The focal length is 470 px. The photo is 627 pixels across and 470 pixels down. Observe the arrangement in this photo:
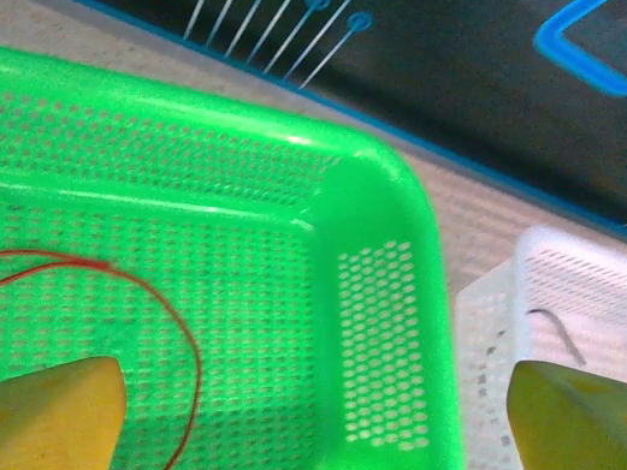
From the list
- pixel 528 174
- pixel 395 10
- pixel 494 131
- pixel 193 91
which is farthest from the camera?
pixel 528 174

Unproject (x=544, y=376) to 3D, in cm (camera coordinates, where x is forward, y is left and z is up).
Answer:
(8.3, -4.0, -2.5)

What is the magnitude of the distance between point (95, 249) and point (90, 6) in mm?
192

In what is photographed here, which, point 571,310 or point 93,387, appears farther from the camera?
point 571,310

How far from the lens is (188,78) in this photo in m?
0.366

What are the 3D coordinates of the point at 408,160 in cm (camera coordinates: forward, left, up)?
(45.8, -9.3, 7.3)

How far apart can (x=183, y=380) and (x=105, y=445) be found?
225 millimetres

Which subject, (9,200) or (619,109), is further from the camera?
(619,109)

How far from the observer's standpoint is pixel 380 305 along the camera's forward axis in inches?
13.00

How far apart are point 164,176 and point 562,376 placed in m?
0.267

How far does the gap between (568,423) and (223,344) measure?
270mm

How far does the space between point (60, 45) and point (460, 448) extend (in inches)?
14.73

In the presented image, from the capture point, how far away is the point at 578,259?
394mm

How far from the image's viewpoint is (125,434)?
0.280m

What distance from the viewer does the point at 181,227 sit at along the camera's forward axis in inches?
12.79

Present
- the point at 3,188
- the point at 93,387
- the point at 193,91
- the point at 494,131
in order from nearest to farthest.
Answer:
1. the point at 93,387
2. the point at 193,91
3. the point at 3,188
4. the point at 494,131

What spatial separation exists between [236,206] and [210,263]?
0.046 meters

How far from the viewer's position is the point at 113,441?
0.305 feet

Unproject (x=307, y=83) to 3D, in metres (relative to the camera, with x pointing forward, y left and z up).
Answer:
(0.421, 0.006, 0.138)

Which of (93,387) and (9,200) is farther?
(9,200)

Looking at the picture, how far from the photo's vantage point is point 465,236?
471 millimetres

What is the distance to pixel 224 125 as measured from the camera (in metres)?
0.263

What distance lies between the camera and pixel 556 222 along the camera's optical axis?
560mm
